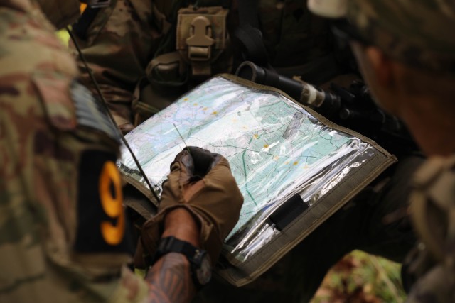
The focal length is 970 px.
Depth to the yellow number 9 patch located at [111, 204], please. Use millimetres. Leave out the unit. 1024
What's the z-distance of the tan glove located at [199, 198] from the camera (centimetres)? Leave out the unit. 126.6
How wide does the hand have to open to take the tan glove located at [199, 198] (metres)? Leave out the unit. 0.105
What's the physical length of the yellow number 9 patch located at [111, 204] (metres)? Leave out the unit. 0.088
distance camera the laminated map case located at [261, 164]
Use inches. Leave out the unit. 53.6
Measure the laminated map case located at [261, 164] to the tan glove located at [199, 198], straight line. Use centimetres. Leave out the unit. 13.3
